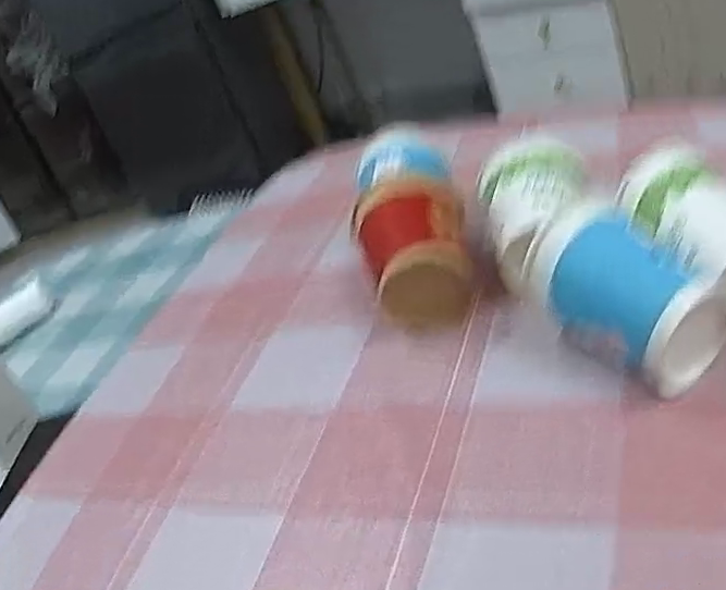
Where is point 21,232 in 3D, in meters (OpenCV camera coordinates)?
(-1.464, -0.342, 2.651)

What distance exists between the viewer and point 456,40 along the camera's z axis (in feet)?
6.80

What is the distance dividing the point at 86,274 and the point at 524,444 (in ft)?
2.82

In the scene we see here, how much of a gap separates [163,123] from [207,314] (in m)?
1.68

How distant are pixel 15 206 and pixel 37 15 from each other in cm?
88.7

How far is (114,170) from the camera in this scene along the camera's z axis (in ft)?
7.67

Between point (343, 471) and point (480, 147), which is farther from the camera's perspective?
point (480, 147)

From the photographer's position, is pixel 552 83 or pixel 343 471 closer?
pixel 343 471

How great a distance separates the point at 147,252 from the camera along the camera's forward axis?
95.2 centimetres

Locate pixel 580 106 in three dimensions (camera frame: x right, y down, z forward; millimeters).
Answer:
(554, -513, 1635)

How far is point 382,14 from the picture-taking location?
6.849 ft

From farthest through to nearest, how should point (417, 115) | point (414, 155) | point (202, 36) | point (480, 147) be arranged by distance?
point (417, 115), point (202, 36), point (480, 147), point (414, 155)

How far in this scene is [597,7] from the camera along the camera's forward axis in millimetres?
1456

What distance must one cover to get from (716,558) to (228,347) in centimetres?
33.5

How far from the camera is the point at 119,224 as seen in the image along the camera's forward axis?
7.621ft

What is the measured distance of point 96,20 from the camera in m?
1.83

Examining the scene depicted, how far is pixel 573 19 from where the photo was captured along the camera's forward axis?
58.98 inches

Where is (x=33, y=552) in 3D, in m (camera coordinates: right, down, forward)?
(-0.198, 0.144, 0.341)

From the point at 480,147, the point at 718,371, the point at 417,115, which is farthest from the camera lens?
the point at 417,115

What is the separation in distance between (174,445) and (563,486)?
0.23m

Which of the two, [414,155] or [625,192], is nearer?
[625,192]

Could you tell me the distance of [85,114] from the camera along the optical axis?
7.300ft

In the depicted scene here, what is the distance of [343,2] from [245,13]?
13.70 inches
